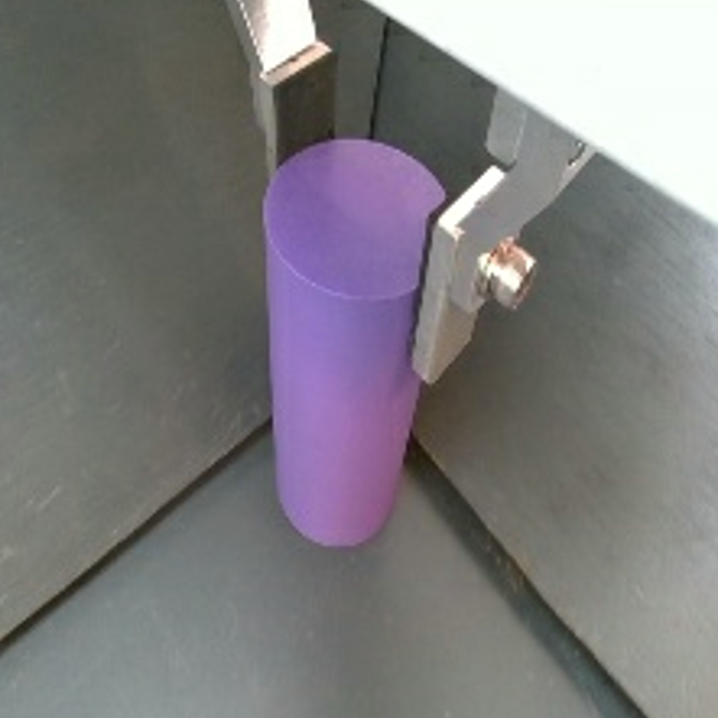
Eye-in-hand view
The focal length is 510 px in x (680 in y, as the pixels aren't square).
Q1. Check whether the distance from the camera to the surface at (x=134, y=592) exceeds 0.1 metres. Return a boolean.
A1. True

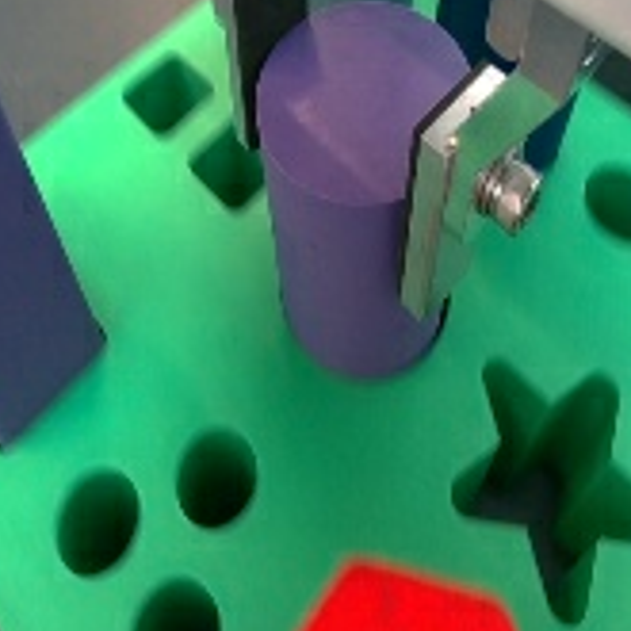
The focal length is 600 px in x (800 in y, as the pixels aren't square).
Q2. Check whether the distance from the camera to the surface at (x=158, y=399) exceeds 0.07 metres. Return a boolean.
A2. True

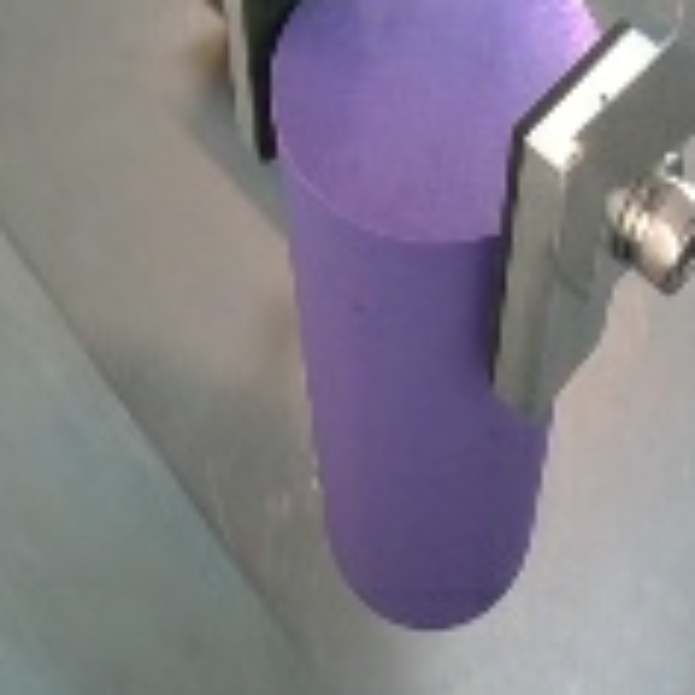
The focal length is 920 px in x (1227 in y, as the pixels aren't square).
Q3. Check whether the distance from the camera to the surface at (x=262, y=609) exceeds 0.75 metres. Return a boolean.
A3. False

